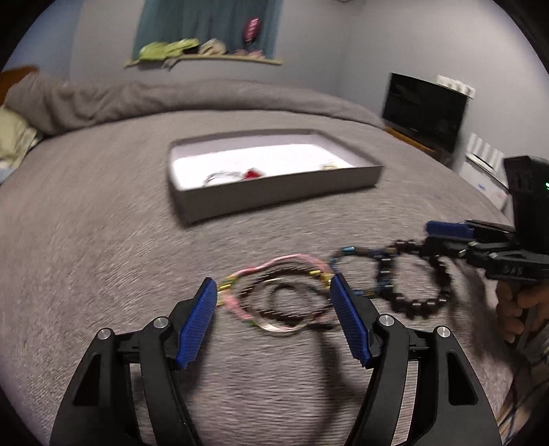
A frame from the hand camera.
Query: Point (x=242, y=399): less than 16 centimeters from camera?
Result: yes
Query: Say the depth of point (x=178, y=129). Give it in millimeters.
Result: approx. 462 millimeters
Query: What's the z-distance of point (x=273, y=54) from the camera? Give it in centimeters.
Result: approx. 172.4 centimeters
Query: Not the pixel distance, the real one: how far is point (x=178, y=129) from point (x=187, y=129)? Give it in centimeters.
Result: approx. 2.5 centimeters
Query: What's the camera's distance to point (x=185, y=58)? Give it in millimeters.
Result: approx. 1414 millimeters
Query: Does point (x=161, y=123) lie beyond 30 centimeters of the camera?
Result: yes
